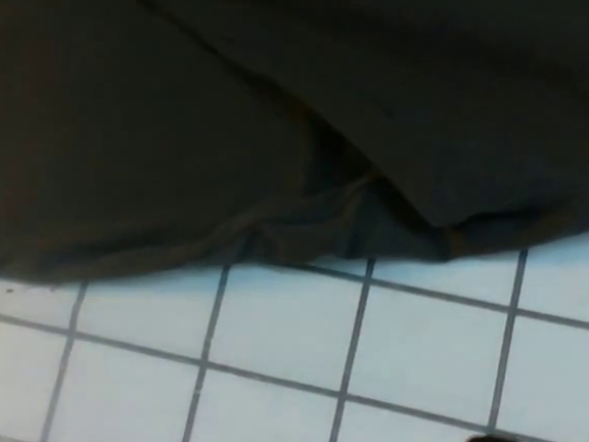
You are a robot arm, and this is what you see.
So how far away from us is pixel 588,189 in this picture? Approx. 30.7 centimetres
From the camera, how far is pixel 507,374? Approx. 29.9 centimetres
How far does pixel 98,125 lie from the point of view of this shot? Approx. 33.7 centimetres
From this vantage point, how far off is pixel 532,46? Approx. 31.4 centimetres
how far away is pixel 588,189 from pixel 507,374 Approx. 6.6 centimetres
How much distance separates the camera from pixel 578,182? Approx. 30.7 centimetres
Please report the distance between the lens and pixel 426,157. Approx. 30.8 centimetres
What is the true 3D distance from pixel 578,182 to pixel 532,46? Approx. 4.8 centimetres
